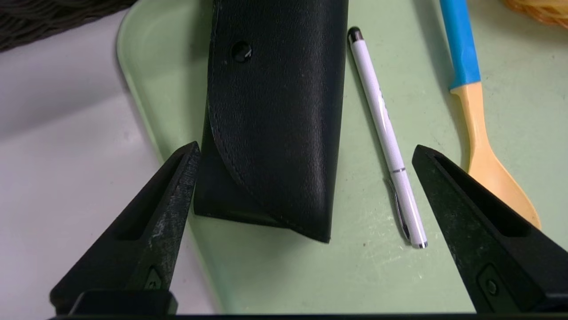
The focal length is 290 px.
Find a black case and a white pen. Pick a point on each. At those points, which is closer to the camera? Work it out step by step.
Black case: pixel (275, 115), depth ~ 13.5 cm
White pen: pixel (386, 133), depth ~ 17.5 cm
Comparison: 13.5 < 17.5
Answer: black case
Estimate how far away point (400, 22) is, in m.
0.188
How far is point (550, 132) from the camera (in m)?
0.192
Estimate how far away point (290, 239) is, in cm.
16.8
